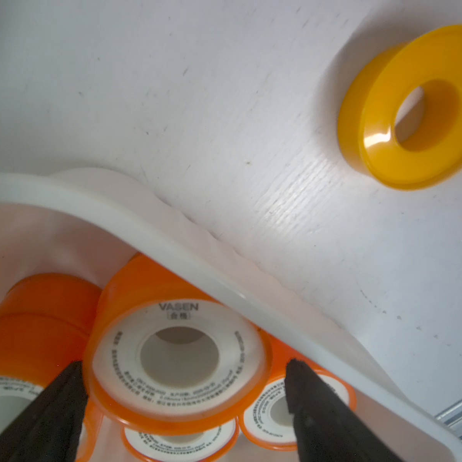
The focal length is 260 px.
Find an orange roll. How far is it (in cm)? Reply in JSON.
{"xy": [205, 446], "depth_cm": 16.2}
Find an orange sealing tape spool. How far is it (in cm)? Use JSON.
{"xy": [454, 63], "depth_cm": 9.5}
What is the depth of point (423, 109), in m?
0.12
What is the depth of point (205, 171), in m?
0.12
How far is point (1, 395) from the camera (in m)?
0.11
